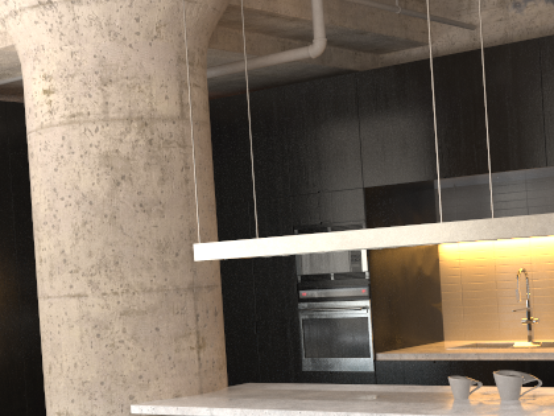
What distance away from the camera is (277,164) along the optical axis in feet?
29.9

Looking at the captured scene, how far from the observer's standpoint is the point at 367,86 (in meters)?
8.59

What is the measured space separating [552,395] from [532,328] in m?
3.25

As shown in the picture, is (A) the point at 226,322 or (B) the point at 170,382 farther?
(A) the point at 226,322

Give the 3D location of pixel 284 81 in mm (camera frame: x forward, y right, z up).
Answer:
(9772, 59, 1042)

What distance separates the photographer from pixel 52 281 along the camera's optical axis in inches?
258

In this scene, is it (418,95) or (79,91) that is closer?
(79,91)

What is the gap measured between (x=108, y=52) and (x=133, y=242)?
1046 millimetres

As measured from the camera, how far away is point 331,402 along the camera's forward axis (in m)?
5.78

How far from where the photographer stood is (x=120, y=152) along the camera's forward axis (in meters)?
6.44

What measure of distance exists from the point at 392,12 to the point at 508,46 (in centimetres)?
137

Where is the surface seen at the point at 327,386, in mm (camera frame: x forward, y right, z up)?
(6538, 286, -1003)

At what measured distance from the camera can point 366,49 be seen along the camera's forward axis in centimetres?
947

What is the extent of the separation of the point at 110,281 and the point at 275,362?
9.83ft

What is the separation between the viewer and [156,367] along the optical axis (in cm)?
641

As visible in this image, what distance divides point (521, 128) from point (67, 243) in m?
3.18

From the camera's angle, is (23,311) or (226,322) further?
(226,322)

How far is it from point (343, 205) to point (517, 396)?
3517 mm

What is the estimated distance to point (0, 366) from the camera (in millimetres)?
8611

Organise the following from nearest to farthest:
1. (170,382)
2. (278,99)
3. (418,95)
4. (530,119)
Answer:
(170,382), (530,119), (418,95), (278,99)

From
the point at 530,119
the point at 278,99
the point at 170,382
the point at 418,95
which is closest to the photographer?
the point at 170,382

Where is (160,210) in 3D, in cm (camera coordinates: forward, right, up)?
(648, -65, -2)

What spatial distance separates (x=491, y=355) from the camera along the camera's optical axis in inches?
315
